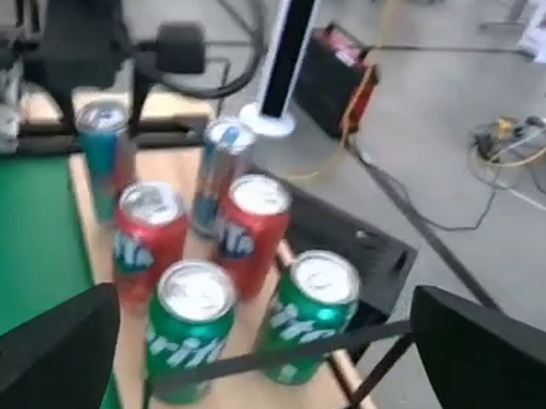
If you widened the canvas to add room next to the green can at [313, 302] on the side away from the blue-topped can at [229, 135], which edge would you extend, left or right? Right
Scanning the image like a line of Arabic text, which would you come to first, the green can at [313, 302] or the blue-topped can at [229, 135]? The green can
